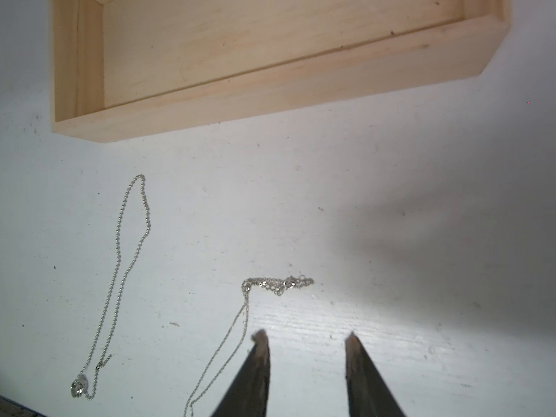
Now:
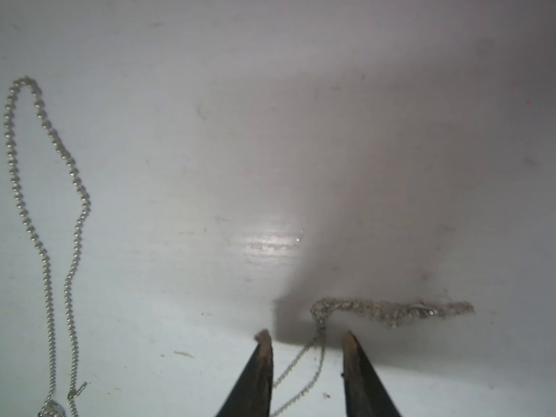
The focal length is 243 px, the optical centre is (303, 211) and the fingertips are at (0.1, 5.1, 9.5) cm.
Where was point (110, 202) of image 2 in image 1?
[159, 228]
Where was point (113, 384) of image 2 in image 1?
[128, 354]
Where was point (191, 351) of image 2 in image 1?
[179, 321]
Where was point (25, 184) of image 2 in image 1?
[123, 220]
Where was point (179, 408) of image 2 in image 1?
[163, 373]
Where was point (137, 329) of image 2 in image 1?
[152, 307]
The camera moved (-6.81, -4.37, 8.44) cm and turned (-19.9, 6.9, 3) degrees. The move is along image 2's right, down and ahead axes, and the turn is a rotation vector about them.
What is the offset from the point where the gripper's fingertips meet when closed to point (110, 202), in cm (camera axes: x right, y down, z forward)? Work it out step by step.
Match in image 1: (159, 228)
Lens distortion: small
With the camera's turn undone = (159, 228) rotated by (19.9, -6.9, -3) degrees = (109, 149)
Parallax in y = 149 - 202 = -53 px
Pixels from centre = 149 - 211 = -62 px
Depth = (focal length × move down - pixels from centre × move ahead) / parallax = (243 × (-4.37) - (-62) × 8.44) / (-53) = (-1061.91 - (-523.28)) / (-53) = -538.63 / (-53) = 10.2 cm
Right of the camera = (x - centre x) × depth / focal length = (110 - 303) × 10.2 / 243 = -8.1 cm
Down from the camera = (y - centre y) × depth / focal length = (202 - 211) × 10.2 / 243 = -0.4 cm
From the fingertips = (right, down, depth) - fingertips = (-8.1, -0.4, 10.2) - (0.1, 5.1, 9.5) = (-8.2, -5.5, 0.7) cm
Between the fingers? no
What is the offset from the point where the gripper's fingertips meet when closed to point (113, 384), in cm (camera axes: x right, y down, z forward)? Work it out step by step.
Match in image 1: (128, 354)
Lens distortion: small
With the camera's turn undone = (128, 354) rotated by (19.9, -6.9, -3) degrees = (114, 273)
Parallax in y = 273 - 384 = -111 px
Pixels from centre = 273 - 211 = 62 px
Depth = (focal length × move down - pixels from centre × move ahead) / parallax = (243 × (-4.37) - 62 × 8.44) / (-111) = (-1061.91 - 523.28) / (-111) = -1585.19 / (-111) = 14.3 cm
Right of the camera ≈ -11.3 cm
Down from the camera ≈ 9.6 cm
From the fingertips = (right, down, depth) - fingertips = (-11.3, 9.6, 14.3) - (0.1, 5.1, 9.5) = (-11.4, 4.5, 4.8) cm
Between the fingers? no
